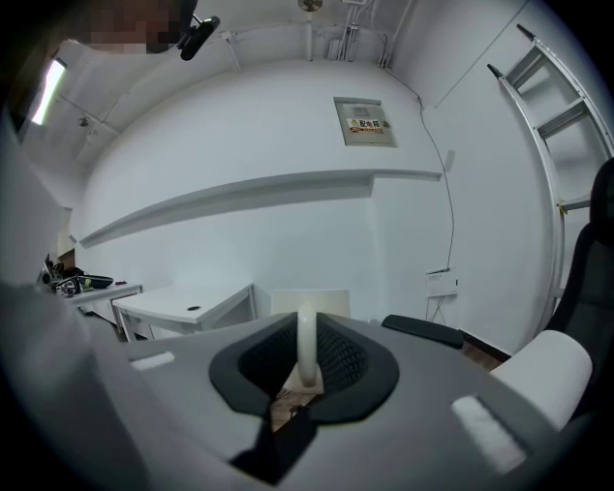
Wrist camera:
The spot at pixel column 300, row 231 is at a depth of 1.01 m.
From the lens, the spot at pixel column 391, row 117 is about 0.87 m away.
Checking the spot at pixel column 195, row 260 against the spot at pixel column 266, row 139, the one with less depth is the spot at pixel column 266, row 139.
